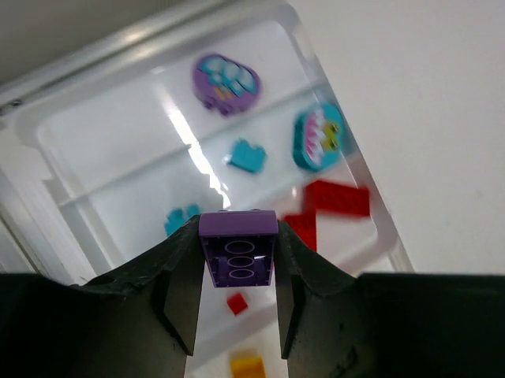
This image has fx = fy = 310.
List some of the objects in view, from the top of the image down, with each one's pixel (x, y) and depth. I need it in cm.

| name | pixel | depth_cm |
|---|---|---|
| purple toy | [224, 83] | 27.4 |
| teal puzzle piece | [249, 158] | 28.0 |
| clear plastic tray | [99, 163] | 28.5 |
| red block | [322, 195] | 29.4 |
| teal puzzle piece | [177, 217] | 28.8 |
| purple toy | [238, 246] | 13.6 |
| red block | [237, 304] | 30.3 |

